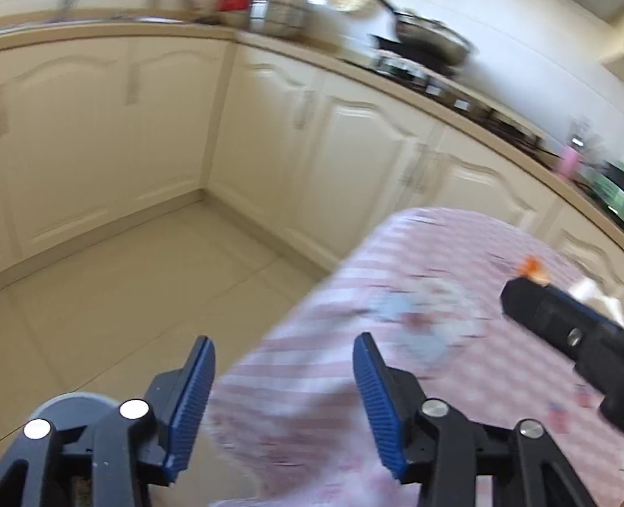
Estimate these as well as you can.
Estimate depth: pixel column 137, row 138. Report lengths in millimetres. Answer in a sentence. -> In camera coordinates, pixel column 137, row 138 has a depth of 1009 millimetres.
How far into the scene is pixel column 484, row 89, counting from the camera (millimetres)? Answer in a sentence. -> The estimated depth of pixel column 484, row 89 from the camera is 1201 millimetres.
How far is it from pixel column 70, row 401 over to pixel column 273, row 139 (millimetres)? Answer in a sentence. -> distance from pixel column 70, row 401 to pixel column 273, row 139 is roughly 1043 millimetres
How much distance separates the camera from pixel column 273, row 139 (millimetres)? Answer in a sentence. -> Seen from the camera, pixel column 273, row 139 lies at a depth of 1190 millimetres.
Report the depth value at pixel column 298, row 63. Report lengths in millimetres. Answer in a sentence. -> In this image, the depth of pixel column 298, row 63 is roughly 1015 millimetres.
